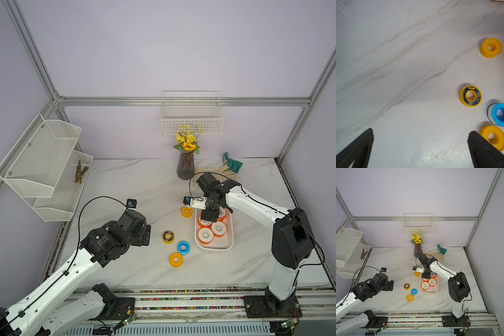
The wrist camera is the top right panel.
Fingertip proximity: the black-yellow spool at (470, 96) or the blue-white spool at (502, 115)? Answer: the black-yellow spool
